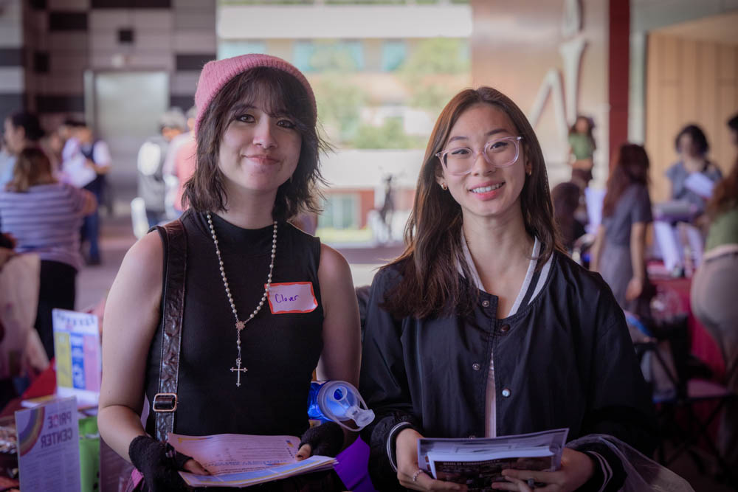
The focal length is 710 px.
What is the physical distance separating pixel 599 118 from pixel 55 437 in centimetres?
767

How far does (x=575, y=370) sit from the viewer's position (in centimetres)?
138

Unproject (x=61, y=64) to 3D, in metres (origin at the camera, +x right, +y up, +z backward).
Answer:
(-4.81, 2.84, -11.05)

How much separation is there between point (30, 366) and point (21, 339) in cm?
13

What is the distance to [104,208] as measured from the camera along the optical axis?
1124cm

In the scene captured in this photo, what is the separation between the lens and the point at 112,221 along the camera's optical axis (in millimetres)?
11266

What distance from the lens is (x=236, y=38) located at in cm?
1240

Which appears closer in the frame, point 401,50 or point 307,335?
point 307,335

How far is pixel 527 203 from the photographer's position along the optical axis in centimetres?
152

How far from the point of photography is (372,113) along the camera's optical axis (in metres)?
13.8

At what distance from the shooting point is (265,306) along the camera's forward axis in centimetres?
143

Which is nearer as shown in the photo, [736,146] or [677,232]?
[736,146]

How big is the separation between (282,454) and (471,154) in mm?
694

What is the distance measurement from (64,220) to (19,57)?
7.75 metres

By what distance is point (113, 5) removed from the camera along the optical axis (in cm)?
1105

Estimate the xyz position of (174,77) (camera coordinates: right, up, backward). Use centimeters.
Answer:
(-307, 267, -1116)

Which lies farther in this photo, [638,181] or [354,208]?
[354,208]

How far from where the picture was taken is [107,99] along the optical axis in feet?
36.6

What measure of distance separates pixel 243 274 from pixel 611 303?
0.74 meters

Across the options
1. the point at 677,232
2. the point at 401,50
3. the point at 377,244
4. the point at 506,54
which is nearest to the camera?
the point at 677,232

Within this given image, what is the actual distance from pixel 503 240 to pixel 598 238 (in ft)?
10.8

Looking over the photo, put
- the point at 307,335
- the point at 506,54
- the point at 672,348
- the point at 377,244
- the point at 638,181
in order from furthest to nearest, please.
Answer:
the point at 377,244, the point at 506,54, the point at 638,181, the point at 672,348, the point at 307,335

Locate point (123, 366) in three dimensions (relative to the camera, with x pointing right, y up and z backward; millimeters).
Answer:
(-477, -234, -1372)
